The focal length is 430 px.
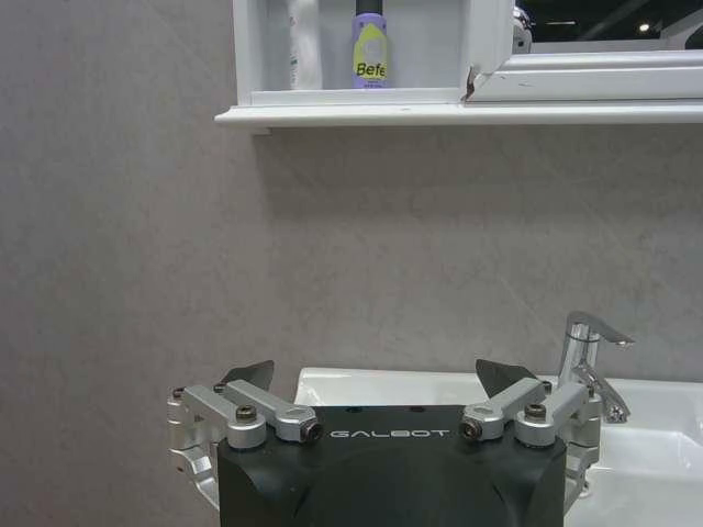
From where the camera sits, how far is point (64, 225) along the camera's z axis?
0.70 meters

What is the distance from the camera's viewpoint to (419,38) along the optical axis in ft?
1.93

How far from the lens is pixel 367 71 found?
0.53 metres

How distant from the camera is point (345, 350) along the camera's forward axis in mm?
691

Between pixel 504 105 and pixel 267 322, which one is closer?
pixel 504 105

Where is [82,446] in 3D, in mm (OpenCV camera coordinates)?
(-500, 329, 789)

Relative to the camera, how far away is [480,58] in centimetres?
48.2

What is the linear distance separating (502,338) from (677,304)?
0.835 ft

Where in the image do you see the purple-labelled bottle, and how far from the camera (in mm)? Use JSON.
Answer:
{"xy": [371, 46], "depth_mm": 519}

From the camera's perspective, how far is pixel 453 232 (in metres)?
0.63

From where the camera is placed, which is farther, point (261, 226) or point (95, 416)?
point (95, 416)

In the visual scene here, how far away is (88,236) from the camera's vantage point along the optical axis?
69.7cm

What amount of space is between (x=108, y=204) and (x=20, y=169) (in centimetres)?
15.5

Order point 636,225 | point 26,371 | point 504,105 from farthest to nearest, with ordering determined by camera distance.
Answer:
point 26,371
point 636,225
point 504,105

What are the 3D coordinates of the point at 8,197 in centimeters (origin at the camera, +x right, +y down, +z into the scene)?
(-56.4, -11.7, 69.7)

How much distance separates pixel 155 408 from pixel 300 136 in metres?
0.53

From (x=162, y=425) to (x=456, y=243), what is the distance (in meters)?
0.60

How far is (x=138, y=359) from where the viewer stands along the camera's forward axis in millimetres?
737
